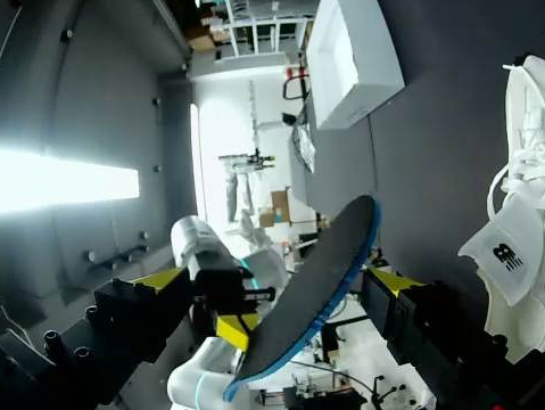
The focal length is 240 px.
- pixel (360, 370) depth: 2.8 m
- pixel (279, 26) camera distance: 3.9 m
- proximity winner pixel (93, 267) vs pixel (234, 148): pixel (93, 267)
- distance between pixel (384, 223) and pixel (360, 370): 3.5 m
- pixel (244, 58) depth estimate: 4.3 m
